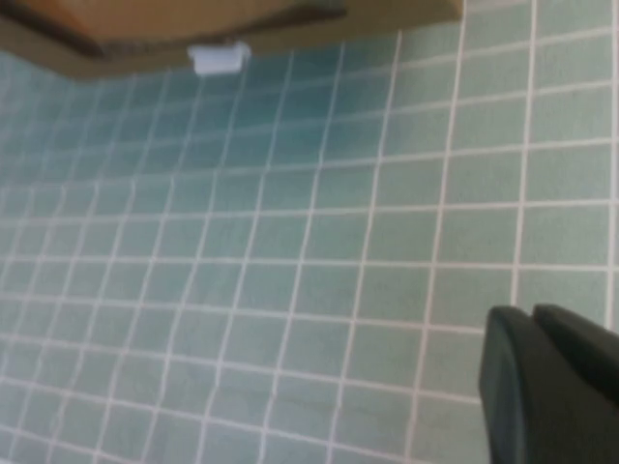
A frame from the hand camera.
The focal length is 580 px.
> Is point column 358, row 263 less than 22 cm away from where the picture was taken? True or false?
False
> What's the as-the-crow-flies distance from point column 485, row 141 to point column 427, row 361 in cm?
14.4 cm
> Compute the depth of point column 233, row 135 in camera coordinates. (in cm)
49.2 cm
